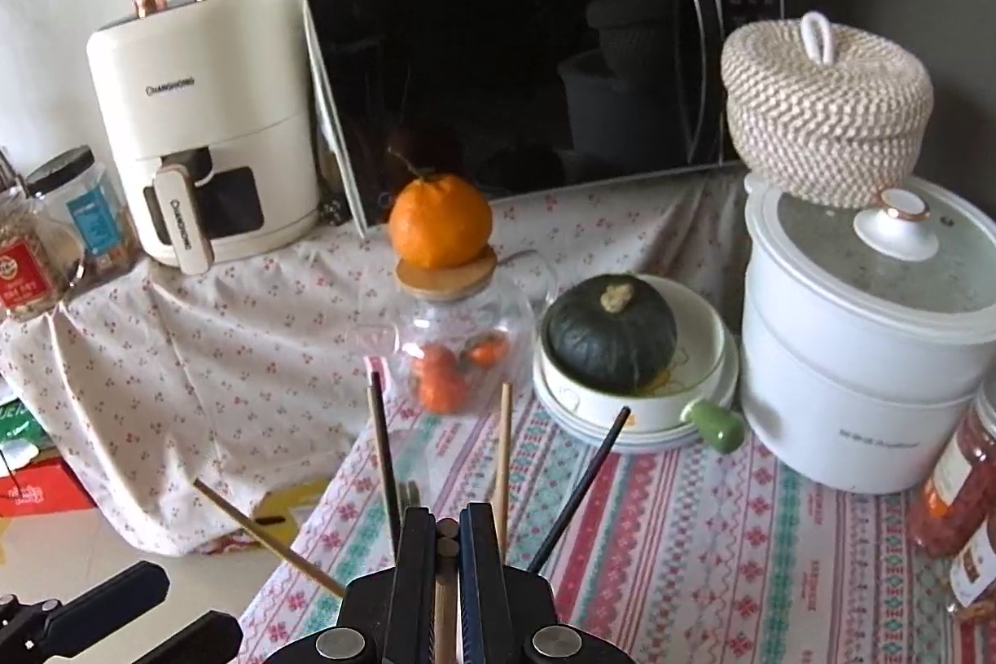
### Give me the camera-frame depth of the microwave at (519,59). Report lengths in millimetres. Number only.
495

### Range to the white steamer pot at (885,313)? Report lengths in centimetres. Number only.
29

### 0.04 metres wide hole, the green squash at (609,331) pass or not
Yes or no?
no

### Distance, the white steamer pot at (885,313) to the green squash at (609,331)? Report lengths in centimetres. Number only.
21

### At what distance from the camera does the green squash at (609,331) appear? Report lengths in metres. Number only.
0.44

